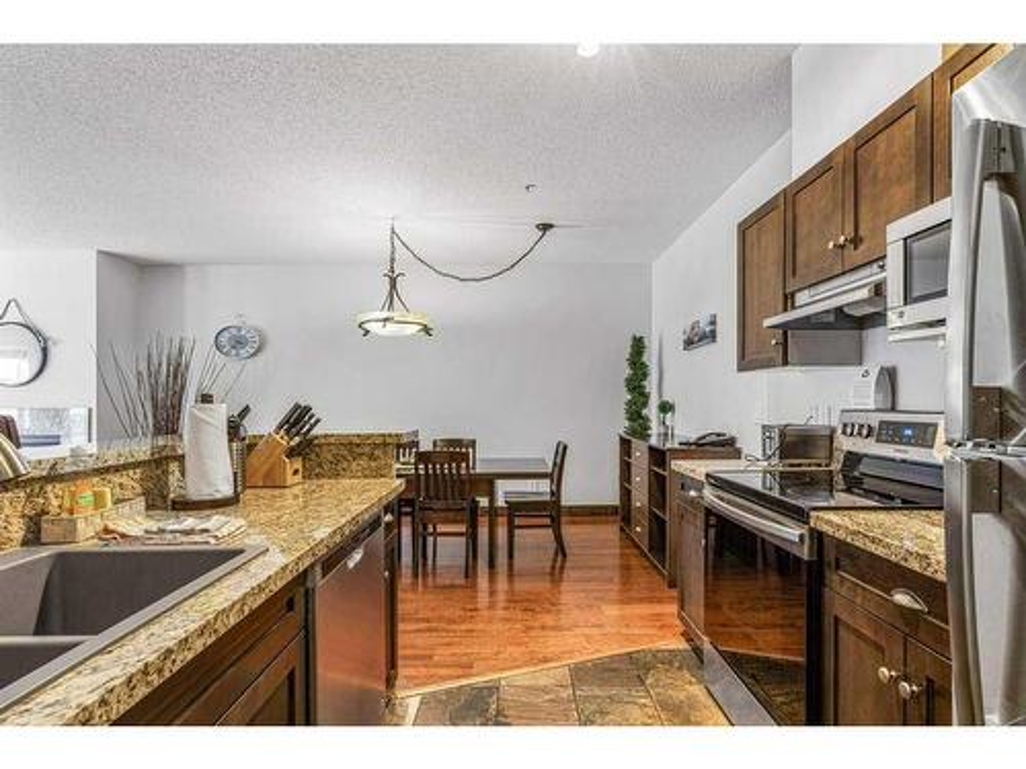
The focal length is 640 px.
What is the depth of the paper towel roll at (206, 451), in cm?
186.9
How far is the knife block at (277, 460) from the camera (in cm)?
227.3
